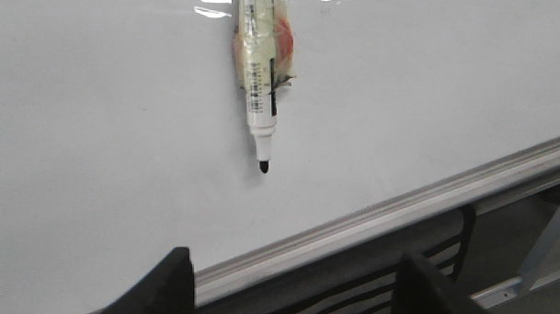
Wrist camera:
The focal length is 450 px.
- Exercise: find the lateral displacement from the fingertips to the whiteboard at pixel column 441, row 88. I need it in mm.
- 87 millimeters right, roughly.
- Give the fingertip-relative position of the marker, gripper frame. I need it in mm.
- 16 millimeters left, 37 millimeters up and 119 millimeters forward, relative to the hand.
- How much approach distance remains between the fingertips and the whiteboard (mm)?
- About 160 millimeters, forward only.
- In the image seen by the wrist camera, must the arm shift upward or downward to aim at the whiteboard?
- Up from the camera's view.
